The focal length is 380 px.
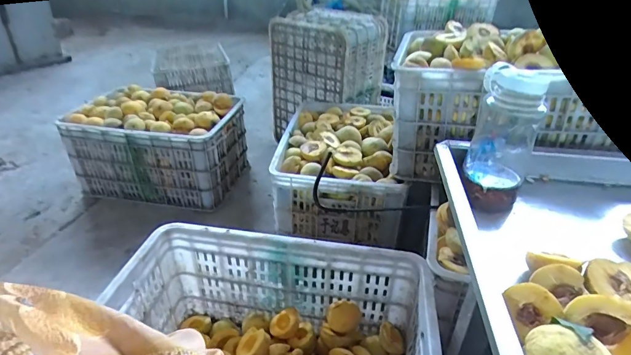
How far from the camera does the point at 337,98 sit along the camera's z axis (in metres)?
1.416

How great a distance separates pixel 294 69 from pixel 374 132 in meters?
0.492

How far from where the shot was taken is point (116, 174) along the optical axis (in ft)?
4.190

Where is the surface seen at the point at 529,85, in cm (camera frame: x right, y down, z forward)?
(29.6, -12.8, 52.5)

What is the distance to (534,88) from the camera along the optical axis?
52.0 cm

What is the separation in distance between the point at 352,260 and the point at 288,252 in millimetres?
124

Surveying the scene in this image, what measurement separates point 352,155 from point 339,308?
42.5 centimetres

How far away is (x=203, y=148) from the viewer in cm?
116.2

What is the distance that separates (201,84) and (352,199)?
1.296 meters

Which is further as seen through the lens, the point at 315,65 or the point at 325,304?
the point at 315,65

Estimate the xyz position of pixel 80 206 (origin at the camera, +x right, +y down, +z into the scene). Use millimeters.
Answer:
(-810, 99, 1313)

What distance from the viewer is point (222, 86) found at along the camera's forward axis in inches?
73.81

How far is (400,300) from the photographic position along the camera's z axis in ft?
2.479

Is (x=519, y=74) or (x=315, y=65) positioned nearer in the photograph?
(x=519, y=74)

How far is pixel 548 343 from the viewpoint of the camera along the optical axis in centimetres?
33.9

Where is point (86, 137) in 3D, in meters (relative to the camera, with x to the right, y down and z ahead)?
(-0.741, -0.130, 1.231)

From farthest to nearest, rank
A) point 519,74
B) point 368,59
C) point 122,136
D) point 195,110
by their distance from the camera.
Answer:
point 368,59, point 195,110, point 122,136, point 519,74

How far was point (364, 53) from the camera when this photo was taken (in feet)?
4.624

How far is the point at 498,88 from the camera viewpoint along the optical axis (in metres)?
0.543

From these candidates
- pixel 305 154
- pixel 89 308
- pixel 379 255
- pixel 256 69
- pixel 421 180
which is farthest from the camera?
pixel 256 69

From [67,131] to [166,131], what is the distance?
0.374m

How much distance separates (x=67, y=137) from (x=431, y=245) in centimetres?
120.4

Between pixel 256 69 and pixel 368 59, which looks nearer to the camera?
pixel 368 59
